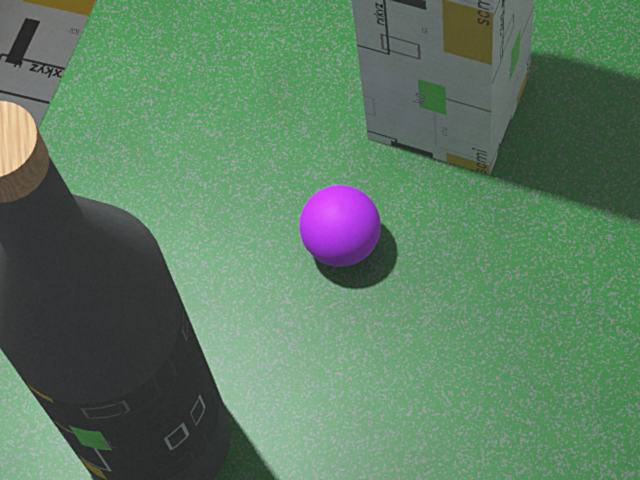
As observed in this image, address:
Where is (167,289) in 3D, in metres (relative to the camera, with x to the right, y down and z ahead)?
(-0.061, 0.020, 0.613)

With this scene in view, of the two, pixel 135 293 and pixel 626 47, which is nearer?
pixel 135 293

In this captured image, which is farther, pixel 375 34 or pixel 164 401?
pixel 375 34

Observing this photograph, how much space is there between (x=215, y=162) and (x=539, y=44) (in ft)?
0.641

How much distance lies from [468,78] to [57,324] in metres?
0.268

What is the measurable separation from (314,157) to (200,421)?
196 mm

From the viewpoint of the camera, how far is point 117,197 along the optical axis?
843 mm

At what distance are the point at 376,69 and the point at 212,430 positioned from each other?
0.201m

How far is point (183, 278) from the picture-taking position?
32.18 inches

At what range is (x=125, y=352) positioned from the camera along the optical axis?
0.598 m

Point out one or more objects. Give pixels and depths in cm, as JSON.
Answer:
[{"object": "ball", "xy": [339, 225], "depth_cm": 77.8}]

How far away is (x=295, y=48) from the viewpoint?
877 mm

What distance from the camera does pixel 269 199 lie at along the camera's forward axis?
0.834 meters

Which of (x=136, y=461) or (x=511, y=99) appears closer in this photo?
(x=136, y=461)

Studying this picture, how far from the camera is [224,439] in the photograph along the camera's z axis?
0.757 metres

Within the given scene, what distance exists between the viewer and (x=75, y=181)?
0.850m

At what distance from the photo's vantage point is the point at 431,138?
81.8 centimetres

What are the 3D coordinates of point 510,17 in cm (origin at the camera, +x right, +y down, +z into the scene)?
(9.2, -10.8, 73.9)
